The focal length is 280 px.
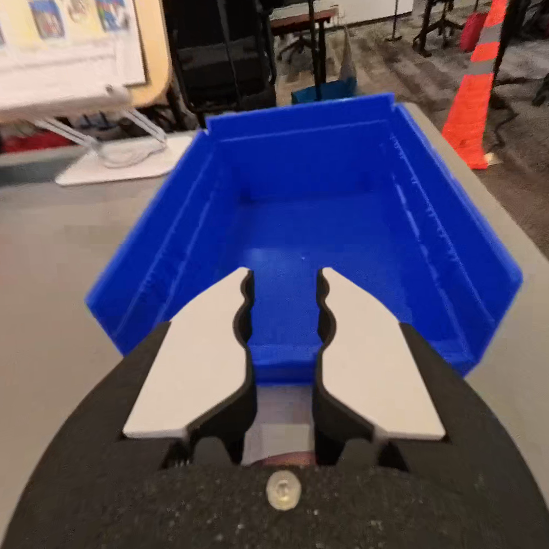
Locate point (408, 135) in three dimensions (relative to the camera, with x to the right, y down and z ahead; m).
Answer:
(0.121, -0.124, 0.258)

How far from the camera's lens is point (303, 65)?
3896 millimetres

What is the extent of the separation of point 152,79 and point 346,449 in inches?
19.18

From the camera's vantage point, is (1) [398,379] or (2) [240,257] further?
(2) [240,257]

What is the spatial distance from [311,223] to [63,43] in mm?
404

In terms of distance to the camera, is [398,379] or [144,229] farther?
[144,229]

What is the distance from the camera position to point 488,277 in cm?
13.7

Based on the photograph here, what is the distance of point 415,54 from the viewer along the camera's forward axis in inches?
138.84

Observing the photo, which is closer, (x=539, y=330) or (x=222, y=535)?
(x=222, y=535)

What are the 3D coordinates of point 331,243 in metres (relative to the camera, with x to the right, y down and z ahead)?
(0.063, -0.033, 0.310)

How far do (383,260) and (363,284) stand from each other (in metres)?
0.04

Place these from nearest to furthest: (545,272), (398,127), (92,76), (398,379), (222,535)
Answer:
(222,535)
(398,379)
(545,272)
(398,127)
(92,76)

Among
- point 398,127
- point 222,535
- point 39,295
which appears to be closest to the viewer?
point 222,535

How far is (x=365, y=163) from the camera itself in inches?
14.15

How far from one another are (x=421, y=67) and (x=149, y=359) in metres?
4.05

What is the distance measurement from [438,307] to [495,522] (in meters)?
0.16

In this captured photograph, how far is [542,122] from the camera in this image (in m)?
1.87

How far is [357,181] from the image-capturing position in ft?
1.23

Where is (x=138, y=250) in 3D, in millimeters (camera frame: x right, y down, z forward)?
(-89, -15, 196)

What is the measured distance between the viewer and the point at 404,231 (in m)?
0.25

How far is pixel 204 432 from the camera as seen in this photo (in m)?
0.06

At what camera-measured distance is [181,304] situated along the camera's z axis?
23.2 centimetres
